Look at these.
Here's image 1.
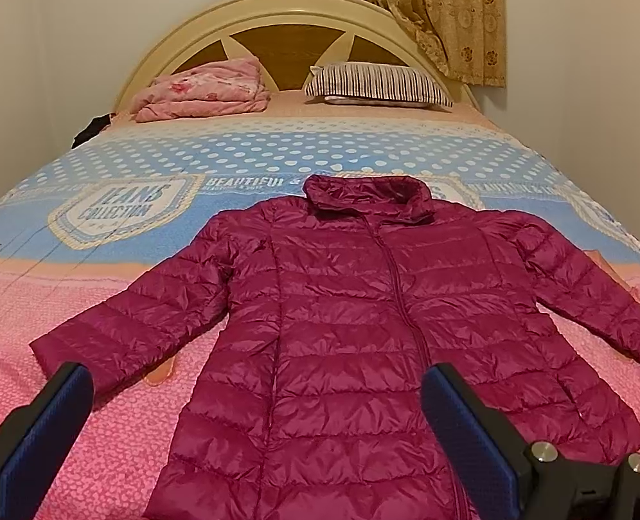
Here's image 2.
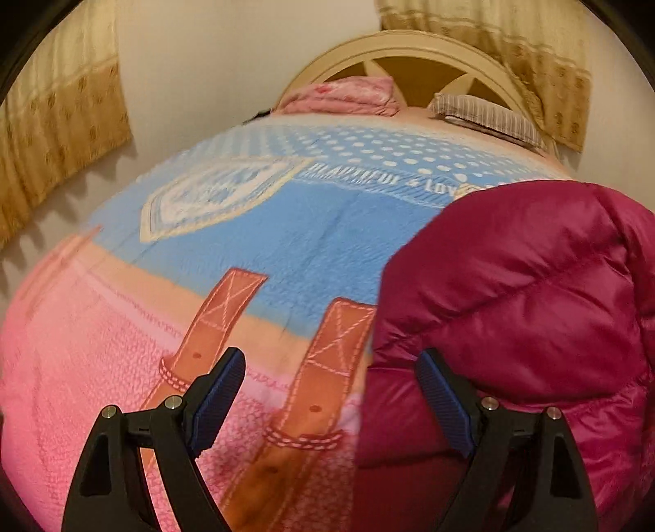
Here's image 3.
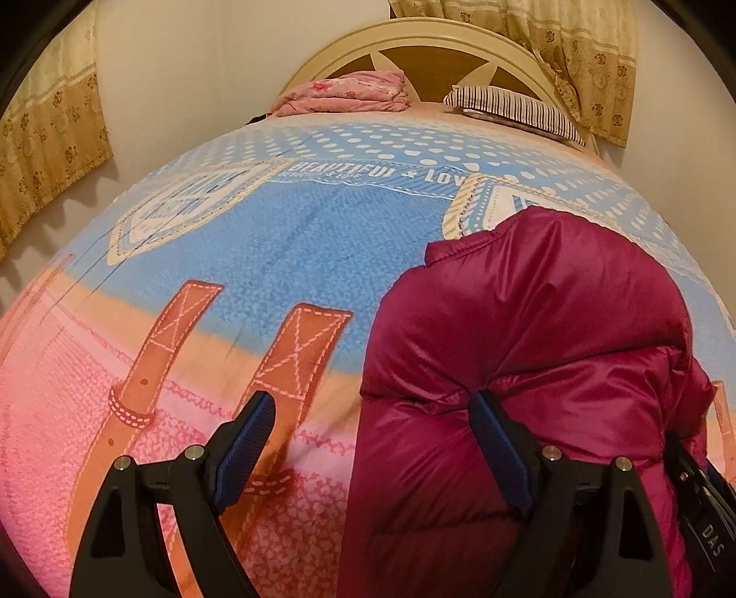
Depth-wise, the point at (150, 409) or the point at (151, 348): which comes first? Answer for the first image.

The point at (150, 409)

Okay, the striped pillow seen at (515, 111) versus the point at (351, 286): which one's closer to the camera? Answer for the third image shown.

The point at (351, 286)

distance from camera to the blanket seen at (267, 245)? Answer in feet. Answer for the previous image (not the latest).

0.9 ft

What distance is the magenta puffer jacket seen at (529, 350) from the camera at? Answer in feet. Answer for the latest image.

0.3 ft

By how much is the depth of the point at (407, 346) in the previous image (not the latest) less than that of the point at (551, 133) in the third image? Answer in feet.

2.3 ft

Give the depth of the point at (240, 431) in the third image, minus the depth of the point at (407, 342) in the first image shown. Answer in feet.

-1.1 ft

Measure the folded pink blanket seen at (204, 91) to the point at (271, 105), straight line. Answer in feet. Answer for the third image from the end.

1.0 ft

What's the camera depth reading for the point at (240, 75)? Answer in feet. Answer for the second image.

4.5 ft

